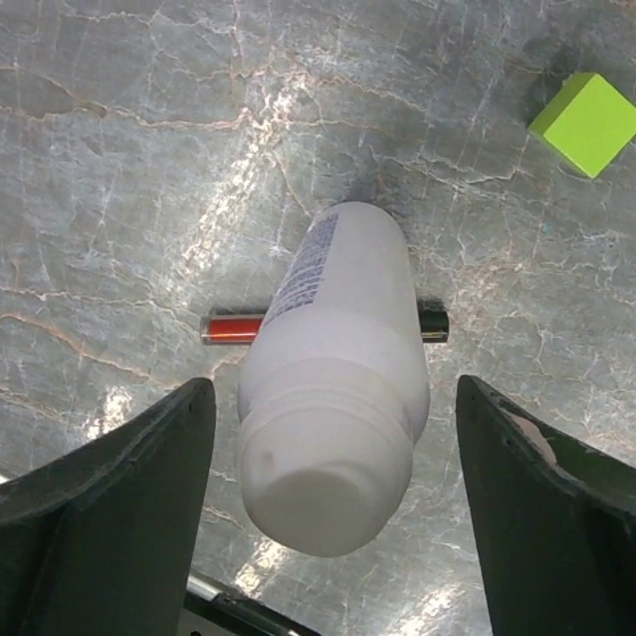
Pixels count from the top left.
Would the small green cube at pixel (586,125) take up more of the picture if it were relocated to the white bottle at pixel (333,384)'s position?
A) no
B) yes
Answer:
B)
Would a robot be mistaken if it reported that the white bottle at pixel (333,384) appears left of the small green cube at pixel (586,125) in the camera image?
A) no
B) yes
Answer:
A)
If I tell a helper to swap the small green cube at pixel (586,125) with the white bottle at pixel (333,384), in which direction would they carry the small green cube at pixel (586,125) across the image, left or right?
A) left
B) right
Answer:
A)
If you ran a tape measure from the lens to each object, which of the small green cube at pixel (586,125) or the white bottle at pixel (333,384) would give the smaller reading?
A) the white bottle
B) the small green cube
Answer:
A)
